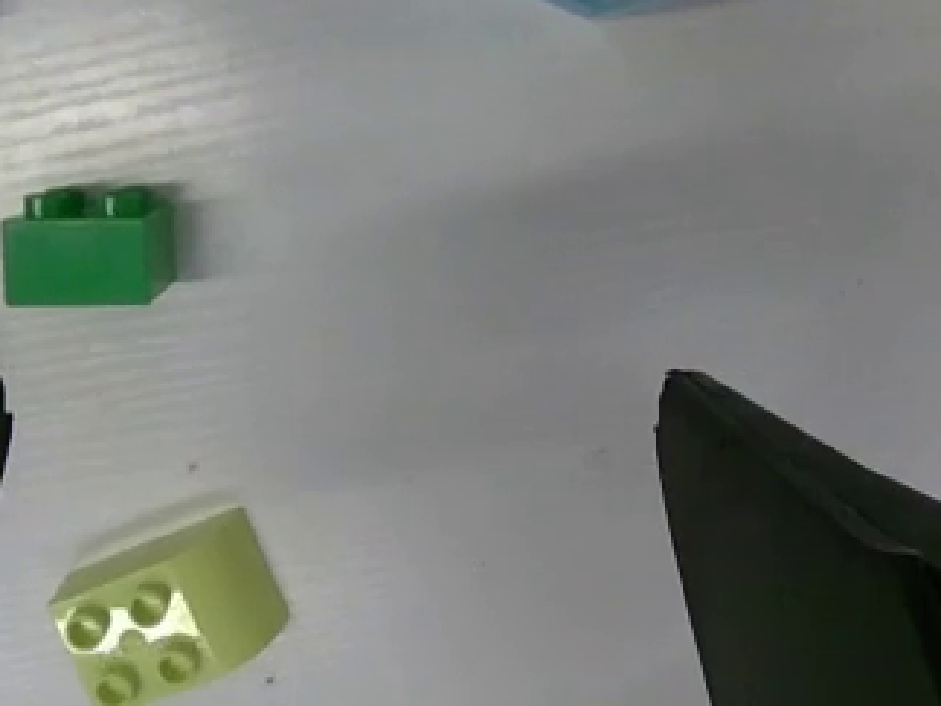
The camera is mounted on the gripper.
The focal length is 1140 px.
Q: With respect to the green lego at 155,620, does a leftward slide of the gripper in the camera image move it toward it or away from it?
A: Toward it.
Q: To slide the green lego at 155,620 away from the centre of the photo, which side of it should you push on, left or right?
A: Right.
